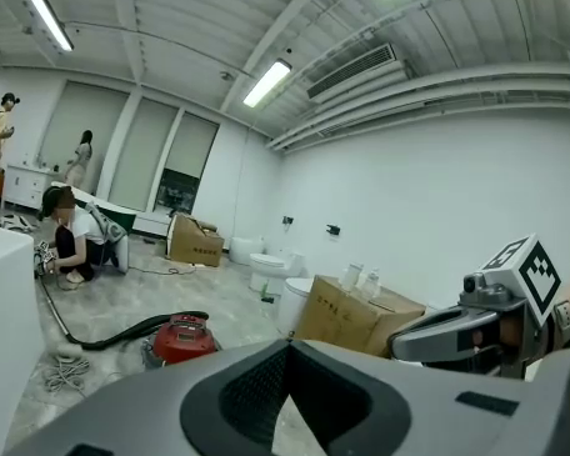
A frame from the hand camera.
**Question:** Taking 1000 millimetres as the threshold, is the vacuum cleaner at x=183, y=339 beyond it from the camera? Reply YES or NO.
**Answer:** NO.

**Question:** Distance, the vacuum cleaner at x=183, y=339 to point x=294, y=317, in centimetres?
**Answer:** 105.3 centimetres.

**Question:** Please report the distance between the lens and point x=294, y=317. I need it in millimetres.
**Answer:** 1422 millimetres.

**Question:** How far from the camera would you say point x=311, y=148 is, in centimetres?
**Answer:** 333.3 centimetres.

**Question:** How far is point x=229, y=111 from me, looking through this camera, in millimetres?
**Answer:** 3441 millimetres.

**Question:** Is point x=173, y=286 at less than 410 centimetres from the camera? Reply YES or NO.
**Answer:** YES.

